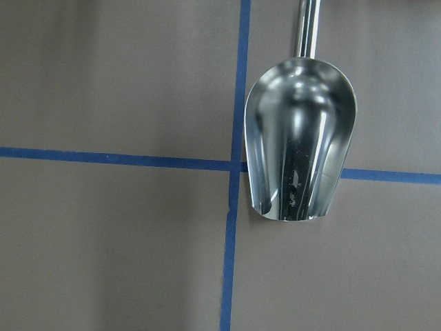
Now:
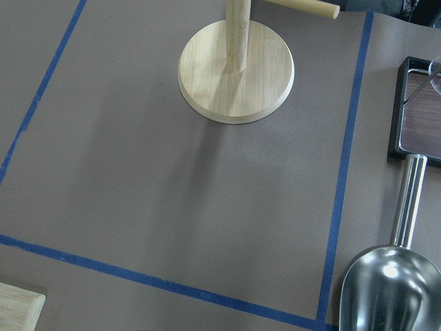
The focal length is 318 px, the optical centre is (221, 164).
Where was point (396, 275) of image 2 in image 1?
[303, 92]
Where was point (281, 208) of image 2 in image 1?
[181, 52]
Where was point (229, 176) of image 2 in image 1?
[116, 26]
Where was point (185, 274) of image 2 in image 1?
[85, 141]
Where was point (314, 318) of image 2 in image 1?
[229, 159]
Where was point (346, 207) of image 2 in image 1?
[253, 39]
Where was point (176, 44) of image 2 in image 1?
out of view
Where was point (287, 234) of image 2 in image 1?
[191, 79]
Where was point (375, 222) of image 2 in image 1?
[285, 49]
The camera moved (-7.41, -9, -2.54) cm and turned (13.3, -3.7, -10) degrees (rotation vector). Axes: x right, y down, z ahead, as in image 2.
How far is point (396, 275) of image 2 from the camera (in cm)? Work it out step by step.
Same point in image 1: (303, 92)
Lens distortion: small
Without the rotation = (303, 92) rotated by (-13.3, 3.7, 10) degrees = (328, 183)
Disparity in y = 183 - 275 = -92 px
Pixels from centre = 183 - 164 = 19 px
Depth = (focal length × move down - pixels from centre × move ahead) / disparity = (318 × (-9) - 19 × (-2.54)) / (-92) = (-2862 - (-48.26)) / (-92) = -2813.74 / (-92) = 30.6 cm
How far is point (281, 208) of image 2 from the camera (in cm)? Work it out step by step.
Same point in image 1: (181, 52)
Lens distortion: small
Without the rotation = (181, 52) rotated by (-13.3, 3.7, 10) degrees = (216, 127)
Disparity in y = 127 - 208 = -81 px
Pixels from centre = 127 - 164 = -37 px
Depth = (focal length × move down - pixels from centre × move ahead) / disparity = (318 × (-9) - (-37) × (-2.54)) / (-81) = (-2862 - 93.98) / (-81) = -2955.98 / (-81) = 36.5 cm
